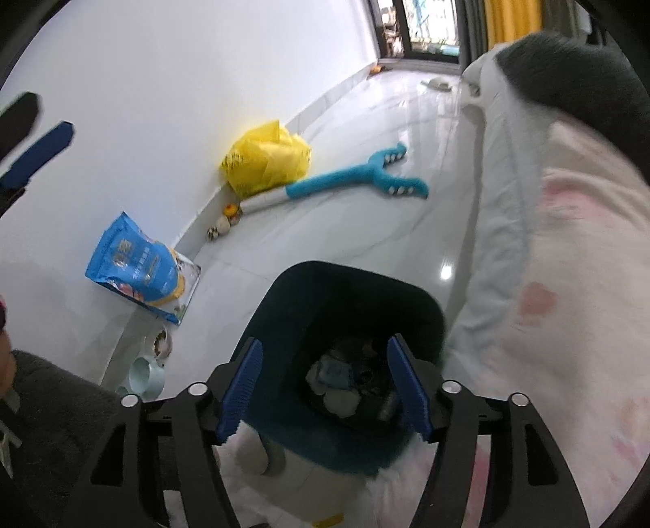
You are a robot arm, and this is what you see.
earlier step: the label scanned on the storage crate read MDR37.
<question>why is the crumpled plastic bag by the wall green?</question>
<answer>it's actually yellow, not green.</answer>
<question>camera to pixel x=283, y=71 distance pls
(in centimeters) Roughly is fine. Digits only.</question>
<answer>85</answer>
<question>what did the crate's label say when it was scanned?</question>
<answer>it read MDR37</answer>
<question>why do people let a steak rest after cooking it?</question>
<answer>resting helps the meat hold on to its juices when you cut it.</answer>
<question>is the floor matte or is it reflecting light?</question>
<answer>shiny, with bright reflections</answer>
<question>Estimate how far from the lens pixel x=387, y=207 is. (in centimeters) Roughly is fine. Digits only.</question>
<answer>71</answer>
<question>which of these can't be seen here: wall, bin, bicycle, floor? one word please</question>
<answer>bicycle</answer>
